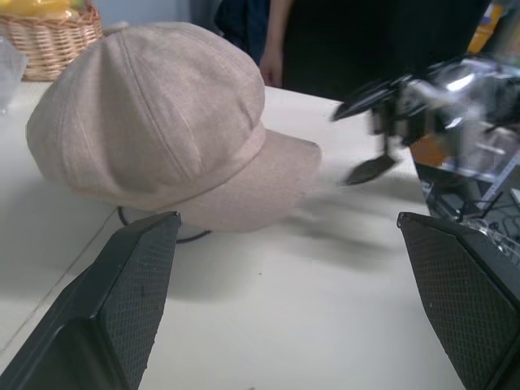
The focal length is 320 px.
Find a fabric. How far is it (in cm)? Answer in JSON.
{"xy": [149, 125], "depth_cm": 18.6}
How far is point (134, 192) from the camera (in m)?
0.206
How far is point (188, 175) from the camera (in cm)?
20.2
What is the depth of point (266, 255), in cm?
34.5
